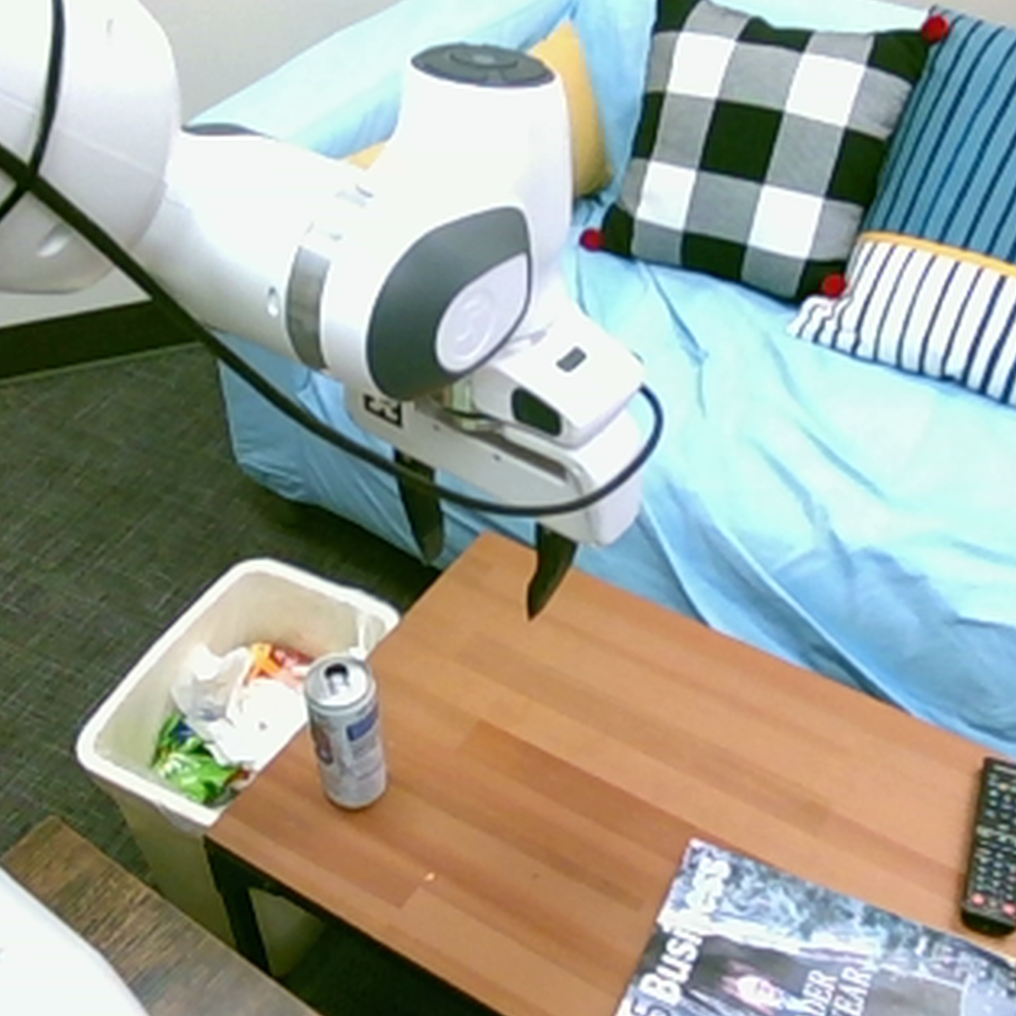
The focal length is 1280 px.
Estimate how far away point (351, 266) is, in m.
0.561
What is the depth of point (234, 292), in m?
0.598
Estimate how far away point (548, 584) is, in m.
0.799
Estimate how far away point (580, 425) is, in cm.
66.5
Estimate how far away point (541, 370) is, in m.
0.674
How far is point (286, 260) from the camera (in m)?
0.577
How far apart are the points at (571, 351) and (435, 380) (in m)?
0.127
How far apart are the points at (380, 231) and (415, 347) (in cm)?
5.2
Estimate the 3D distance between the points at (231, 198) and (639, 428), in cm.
25.1
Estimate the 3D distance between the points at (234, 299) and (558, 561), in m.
0.276
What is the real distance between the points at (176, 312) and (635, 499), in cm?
27.1
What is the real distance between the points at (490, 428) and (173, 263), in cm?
21.4
